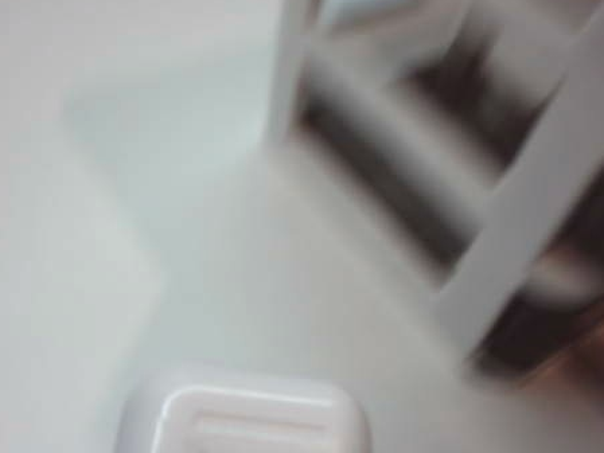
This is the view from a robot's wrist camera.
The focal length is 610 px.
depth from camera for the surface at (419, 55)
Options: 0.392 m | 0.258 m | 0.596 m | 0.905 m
0.258 m
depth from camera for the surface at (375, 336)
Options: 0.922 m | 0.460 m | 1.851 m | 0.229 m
0.229 m
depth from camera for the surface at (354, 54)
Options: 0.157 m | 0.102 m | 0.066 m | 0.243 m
0.243 m
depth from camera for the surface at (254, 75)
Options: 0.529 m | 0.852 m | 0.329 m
0.329 m
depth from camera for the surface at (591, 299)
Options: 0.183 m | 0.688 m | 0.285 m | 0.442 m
0.183 m
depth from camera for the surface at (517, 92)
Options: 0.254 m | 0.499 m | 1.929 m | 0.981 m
0.254 m
